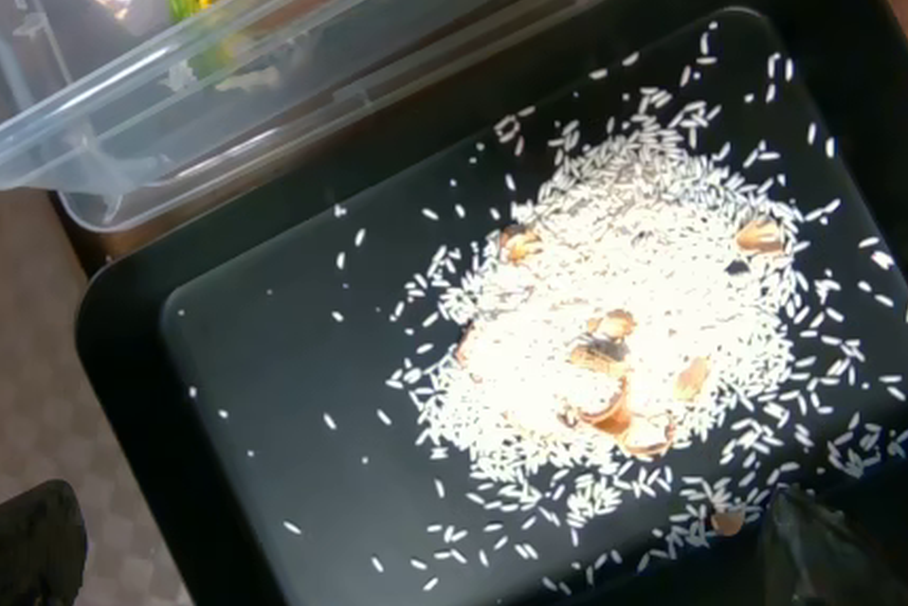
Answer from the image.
**Question:** The black tray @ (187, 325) is to the right of the end effector, true?
A. Yes
B. No
**Answer:** B

**Question:** Is the black tray beyond where the jaws end up after a 40 cm advance along their pointing direction?
A. Yes
B. No
**Answer:** B

